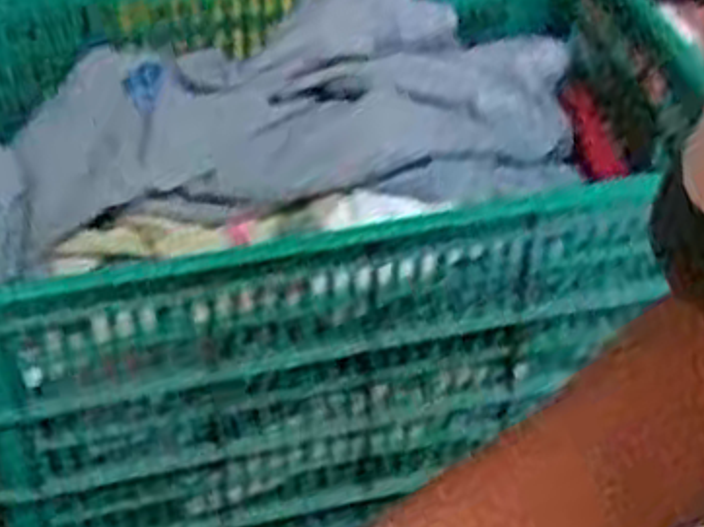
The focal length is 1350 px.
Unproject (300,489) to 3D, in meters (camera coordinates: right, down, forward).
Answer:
(-0.041, 0.181, 1.084)

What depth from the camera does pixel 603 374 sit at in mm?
538

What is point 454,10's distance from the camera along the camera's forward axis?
4.282 ft

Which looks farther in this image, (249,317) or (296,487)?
(296,487)

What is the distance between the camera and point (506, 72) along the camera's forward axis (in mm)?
1144

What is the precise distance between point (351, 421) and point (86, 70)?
0.36 metres

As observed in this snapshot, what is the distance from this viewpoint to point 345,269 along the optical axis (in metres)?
0.95

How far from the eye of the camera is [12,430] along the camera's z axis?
954 mm

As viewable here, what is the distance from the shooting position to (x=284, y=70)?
115.1 centimetres

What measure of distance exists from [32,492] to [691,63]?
2.093ft

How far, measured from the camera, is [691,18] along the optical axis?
45.47 inches

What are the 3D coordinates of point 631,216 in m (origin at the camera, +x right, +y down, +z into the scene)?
(0.209, -0.035, 1.007)

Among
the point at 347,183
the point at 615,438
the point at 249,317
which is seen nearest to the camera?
the point at 615,438

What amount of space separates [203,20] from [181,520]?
0.42 meters

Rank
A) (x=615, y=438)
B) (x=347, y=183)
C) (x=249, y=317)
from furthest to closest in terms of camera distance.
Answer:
(x=347, y=183)
(x=249, y=317)
(x=615, y=438)

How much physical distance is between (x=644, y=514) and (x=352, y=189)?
55.8cm

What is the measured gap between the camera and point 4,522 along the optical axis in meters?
1.01

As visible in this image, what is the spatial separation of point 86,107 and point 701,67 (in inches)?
20.36

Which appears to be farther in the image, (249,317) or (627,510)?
(249,317)

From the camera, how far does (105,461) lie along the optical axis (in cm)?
100.6

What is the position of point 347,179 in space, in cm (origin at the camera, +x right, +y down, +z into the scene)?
(-0.4, -6.6, 106.2)

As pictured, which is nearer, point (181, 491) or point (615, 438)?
point (615, 438)

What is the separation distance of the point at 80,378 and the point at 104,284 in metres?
0.10
